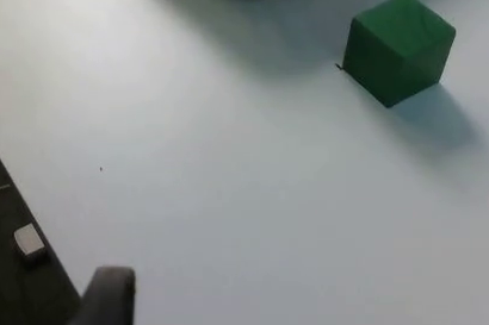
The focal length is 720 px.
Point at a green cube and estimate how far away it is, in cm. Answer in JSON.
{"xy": [398, 42], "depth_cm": 48.8}
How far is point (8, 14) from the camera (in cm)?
59.2
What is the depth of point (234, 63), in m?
0.552
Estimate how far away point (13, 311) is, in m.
1.316
